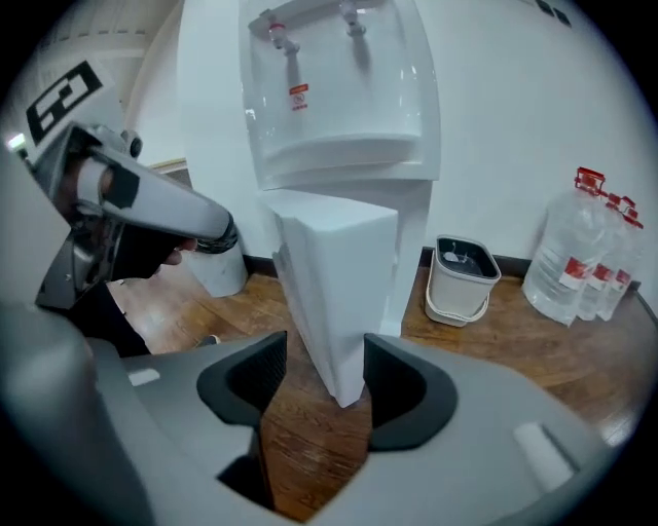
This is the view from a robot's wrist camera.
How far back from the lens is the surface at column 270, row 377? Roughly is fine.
7 centimetres
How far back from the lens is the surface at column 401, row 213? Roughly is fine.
22 centimetres
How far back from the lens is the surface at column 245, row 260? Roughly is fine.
67 centimetres
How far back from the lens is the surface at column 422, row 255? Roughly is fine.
56 centimetres
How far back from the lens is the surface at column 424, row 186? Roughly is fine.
19 centimetres
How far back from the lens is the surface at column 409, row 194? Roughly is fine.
20 centimetres
